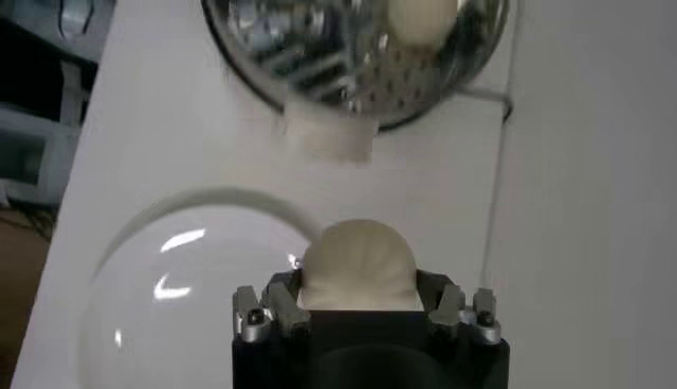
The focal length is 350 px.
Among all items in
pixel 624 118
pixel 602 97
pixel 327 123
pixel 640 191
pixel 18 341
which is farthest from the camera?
pixel 18 341

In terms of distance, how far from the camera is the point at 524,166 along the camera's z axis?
52.0cm

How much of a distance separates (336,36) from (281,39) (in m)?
0.06

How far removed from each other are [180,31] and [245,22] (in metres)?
0.18

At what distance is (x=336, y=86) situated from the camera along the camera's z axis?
0.36 metres

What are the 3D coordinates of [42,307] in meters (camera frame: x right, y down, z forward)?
(-0.355, 0.132, 0.407)

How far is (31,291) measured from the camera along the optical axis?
3.352 ft

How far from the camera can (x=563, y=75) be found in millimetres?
481

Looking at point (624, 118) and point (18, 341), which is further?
point (18, 341)

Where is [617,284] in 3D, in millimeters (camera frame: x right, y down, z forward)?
(282, 91, 352)

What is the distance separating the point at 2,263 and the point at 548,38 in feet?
4.80

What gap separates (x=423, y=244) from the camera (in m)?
0.53

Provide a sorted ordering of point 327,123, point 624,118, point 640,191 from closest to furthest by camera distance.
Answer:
point 327,123
point 640,191
point 624,118

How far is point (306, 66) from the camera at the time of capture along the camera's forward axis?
1.148 ft

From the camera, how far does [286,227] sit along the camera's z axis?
17.84 inches

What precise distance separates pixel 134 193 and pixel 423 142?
410mm

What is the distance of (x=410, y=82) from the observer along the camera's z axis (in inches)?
14.67

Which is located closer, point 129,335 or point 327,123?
point 327,123

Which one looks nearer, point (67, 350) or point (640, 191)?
point (640, 191)

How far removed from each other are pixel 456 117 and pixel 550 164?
6.09 inches

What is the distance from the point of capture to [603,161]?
1.299 feet

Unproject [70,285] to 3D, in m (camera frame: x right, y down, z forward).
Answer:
(-0.329, 0.109, 0.415)

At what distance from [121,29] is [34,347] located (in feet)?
1.32
